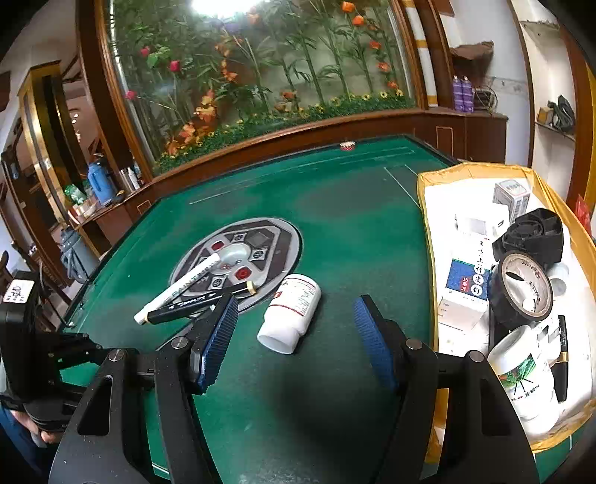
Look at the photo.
Question: Point 448,294 and point 292,71: which of them is farther from the lens? Reply in plain English.
Answer: That would be point 292,71.

Question: Depth estimate for point 436,235, please. No need to be exact. Reply in plain English.
Answer: Looks like 17 centimetres.

Question: Where along the depth axis is point 298,252, counting from the camera? No need to be exact. Reply in plain English.
Answer: Looks like 27 centimetres.

Question: Please report how much more distance separates the camera from point 363,88 than from point 257,171. No need to be exact. Reply in plain English.
Answer: Point 363,88 is farther by 48 centimetres.

